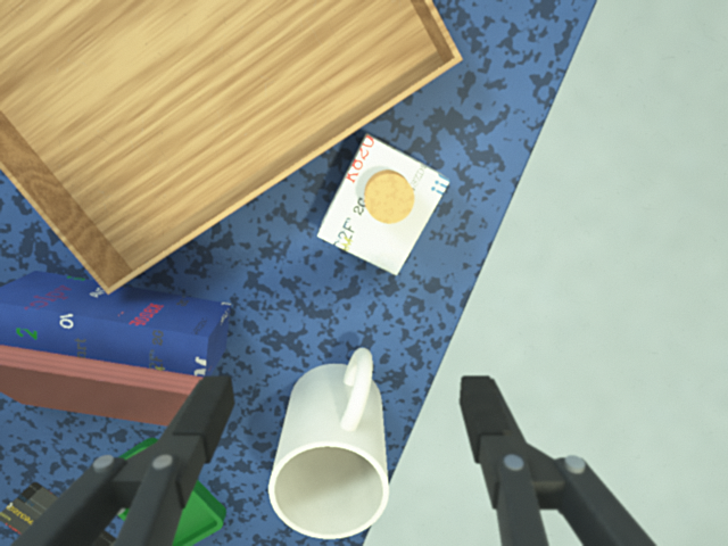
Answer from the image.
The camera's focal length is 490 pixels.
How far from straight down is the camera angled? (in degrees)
Roughly 18°.
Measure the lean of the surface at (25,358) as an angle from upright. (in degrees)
Roughly 42°.
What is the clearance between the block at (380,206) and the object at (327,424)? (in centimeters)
Roughly 5cm.
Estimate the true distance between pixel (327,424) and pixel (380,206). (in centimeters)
Roughly 13cm.
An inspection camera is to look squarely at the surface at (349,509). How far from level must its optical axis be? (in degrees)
Roughly 0°.
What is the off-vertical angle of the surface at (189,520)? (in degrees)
Roughly 90°.
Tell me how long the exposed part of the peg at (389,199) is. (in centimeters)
Roughly 2cm.
